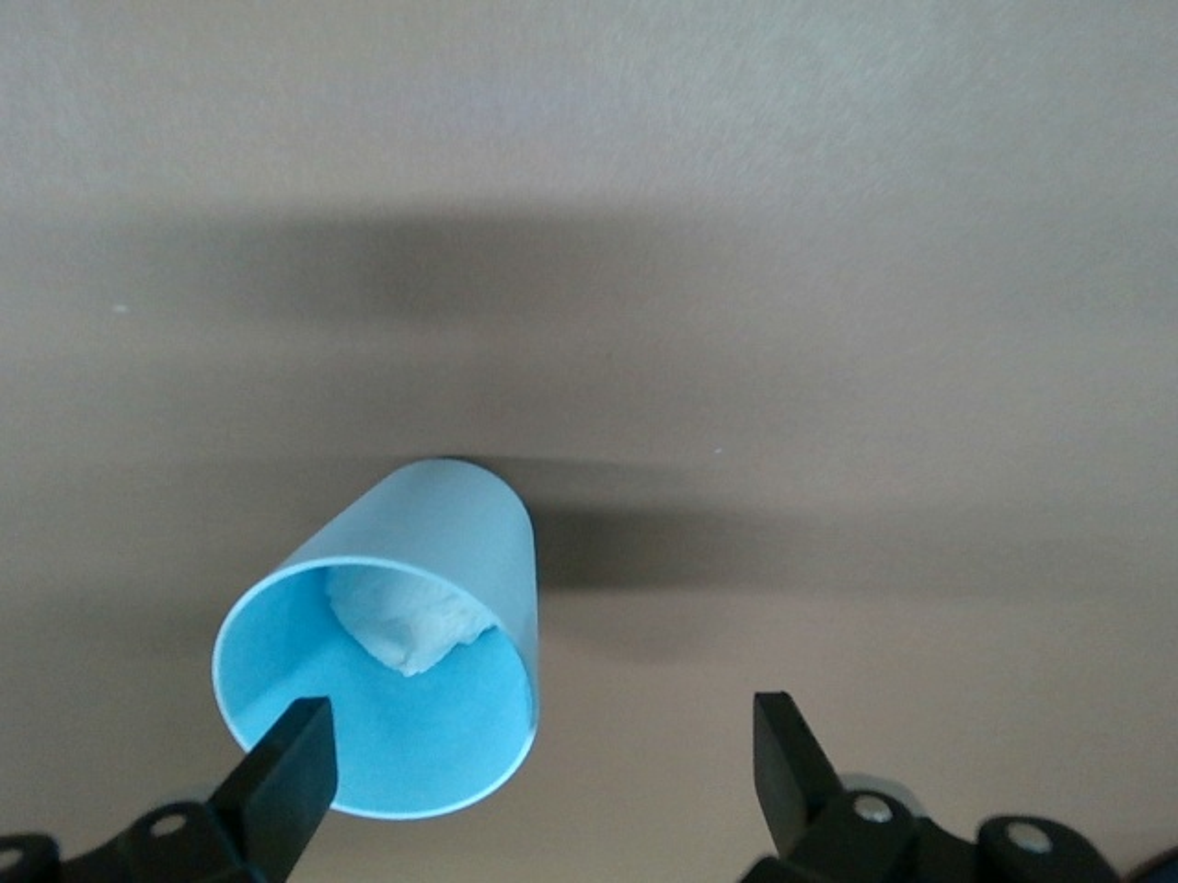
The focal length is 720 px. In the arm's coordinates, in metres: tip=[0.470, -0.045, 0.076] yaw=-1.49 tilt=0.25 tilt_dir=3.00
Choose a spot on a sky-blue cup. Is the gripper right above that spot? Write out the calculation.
Sky-blue cup: at (431, 740)
Where the gripper would land: (548, 692)
Gap right in the picture ≈ -0.035 m
Gap up in the picture ≈ -0.030 m
Picture right, in the arm's axes = (cos(yaw), sin(yaw)) = (cos(-1.49), sin(-1.49)) = (0.081, -0.997)
Picture up, in the arm's axes = (-sin(yaw), cos(yaw)) = (0.997, 0.081)
Move = gap right × picture right + gap up × picture up = -0.035 × (0.081, -0.997) + (-0.030) × (0.997, 0.081) = (-0.033, 0.032) m
New position = tip + move = (0.470, -0.045) + (-0.033, 0.032) = (0.437, -0.013) m
Length of the move = √((-0.033)² + 0.032²) = 0.046 m
Lined up (within 0.02 m)? 0.046 ≥ 0.02, so no
